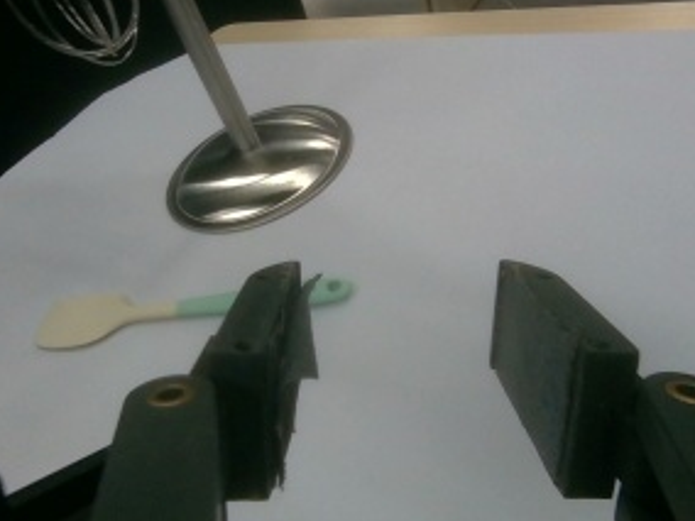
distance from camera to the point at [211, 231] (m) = 0.359
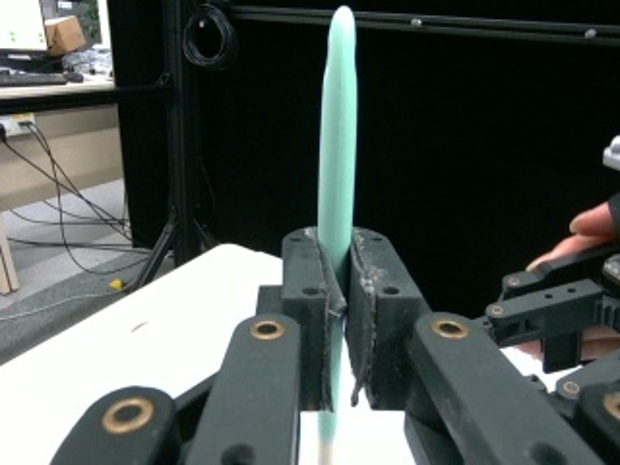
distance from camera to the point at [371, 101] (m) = 1.142
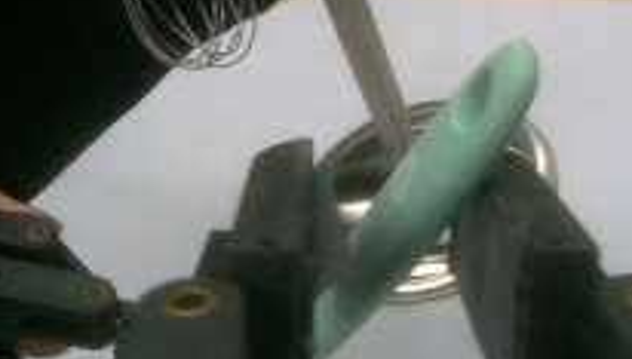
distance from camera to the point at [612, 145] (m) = 0.344
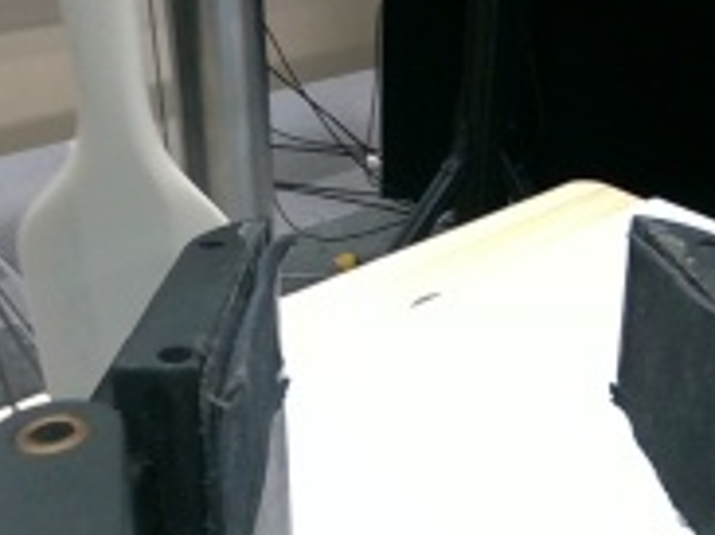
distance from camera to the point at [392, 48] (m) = 1.523
